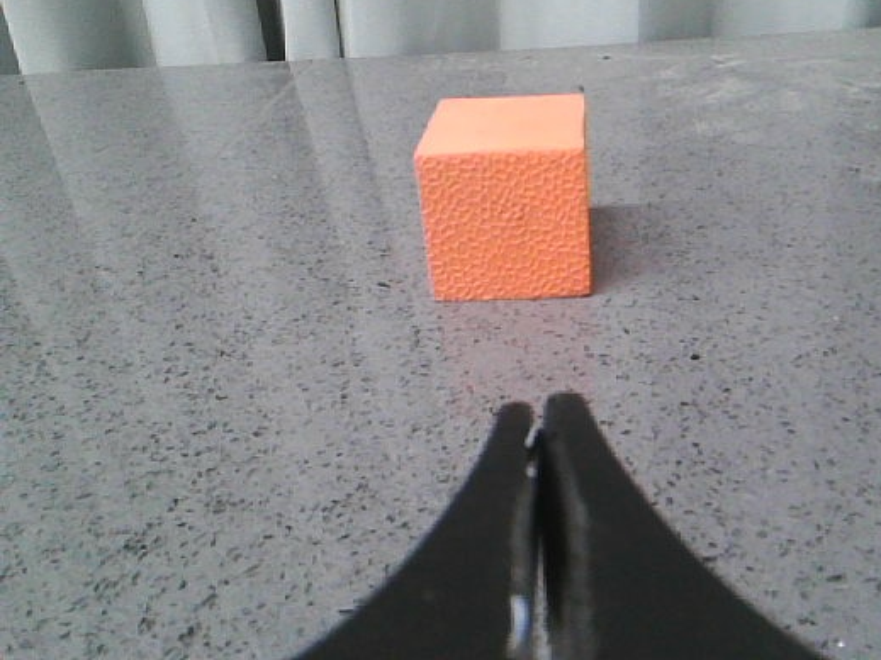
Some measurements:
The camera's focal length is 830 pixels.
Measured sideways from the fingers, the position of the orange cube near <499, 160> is 1.7 centimeters to the left.
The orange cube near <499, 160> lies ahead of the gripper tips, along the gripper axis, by 18.3 centimeters.
